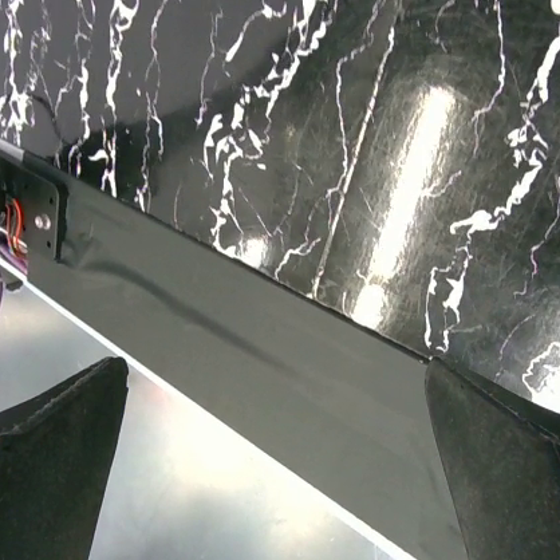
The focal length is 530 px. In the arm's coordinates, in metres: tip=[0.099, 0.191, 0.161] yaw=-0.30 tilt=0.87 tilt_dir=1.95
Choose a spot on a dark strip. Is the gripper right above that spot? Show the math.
Dark strip: pixel (290, 362)
Where the gripper would land: (457, 282)
Error right in the picture: about -0.103 m
Error up in the picture: about -0.064 m
Picture right, in the arm's axes = (cos(yaw), sin(yaw)) = (cos(-0.30), sin(-0.30)) = (0.955, -0.296)
Picture up, in the arm's axes = (-sin(yaw), cos(yaw)) = (0.296, 0.955)
Move = error right * picture right + error up * picture up = -0.103 * (0.955, -0.296) + (-0.064) * (0.296, 0.955) = (-0.117, -0.031) m
Goal = tip + move = (0.099, 0.191) + (-0.117, -0.031) = (-0.018, 0.160) m
Length of the move = sqrt((-0.117)^2 + (-0.031)^2) = 0.121 m
Lined up (within 0.02 m)? 0.121 >= 0.02, so no
